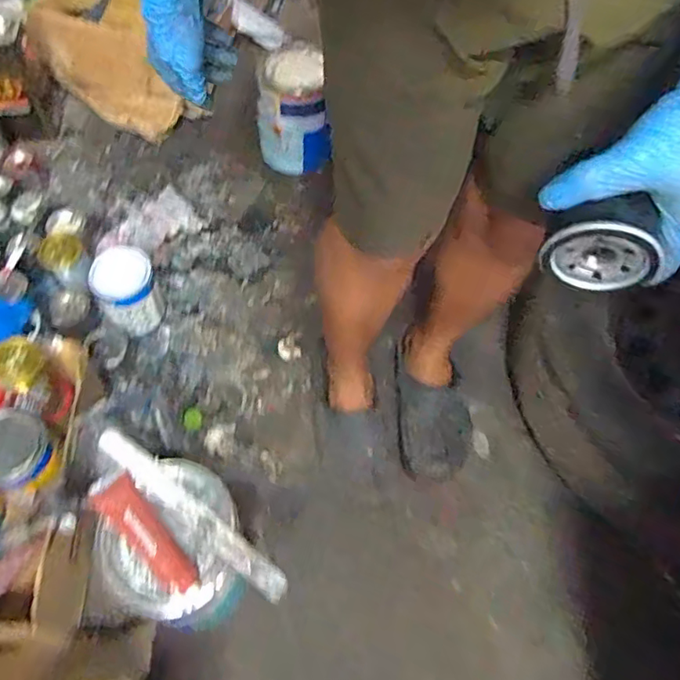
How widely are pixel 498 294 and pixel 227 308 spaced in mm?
488

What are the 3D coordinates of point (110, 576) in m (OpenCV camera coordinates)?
(-0.253, 0.257, 0.603)

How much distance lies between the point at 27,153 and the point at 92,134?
156 millimetres

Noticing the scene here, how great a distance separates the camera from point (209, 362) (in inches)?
38.30

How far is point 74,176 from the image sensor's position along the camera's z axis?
114.2cm

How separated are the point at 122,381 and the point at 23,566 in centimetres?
30.8

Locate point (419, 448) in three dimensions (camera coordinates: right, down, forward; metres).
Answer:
(0.114, 0.162, 0.884)

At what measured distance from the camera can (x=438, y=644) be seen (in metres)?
0.802

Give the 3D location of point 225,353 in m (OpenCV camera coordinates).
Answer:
(-0.209, 0.023, 0.986)

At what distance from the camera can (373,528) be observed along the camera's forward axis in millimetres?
851

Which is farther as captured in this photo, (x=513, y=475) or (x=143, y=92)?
(x=143, y=92)

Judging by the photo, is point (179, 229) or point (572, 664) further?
point (179, 229)

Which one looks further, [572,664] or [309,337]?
[309,337]

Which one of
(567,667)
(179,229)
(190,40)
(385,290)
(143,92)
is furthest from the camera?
(143,92)

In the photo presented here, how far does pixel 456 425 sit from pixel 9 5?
150.3 centimetres

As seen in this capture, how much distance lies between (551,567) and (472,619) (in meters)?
0.140

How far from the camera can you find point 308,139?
111.4cm

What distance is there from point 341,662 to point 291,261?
665mm

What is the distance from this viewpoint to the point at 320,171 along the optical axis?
1.162 metres

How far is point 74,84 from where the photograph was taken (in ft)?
3.836

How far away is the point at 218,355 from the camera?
981 millimetres

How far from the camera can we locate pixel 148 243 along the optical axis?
1056 mm

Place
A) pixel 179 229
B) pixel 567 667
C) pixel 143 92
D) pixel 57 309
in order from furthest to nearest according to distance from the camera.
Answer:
pixel 143 92, pixel 179 229, pixel 57 309, pixel 567 667
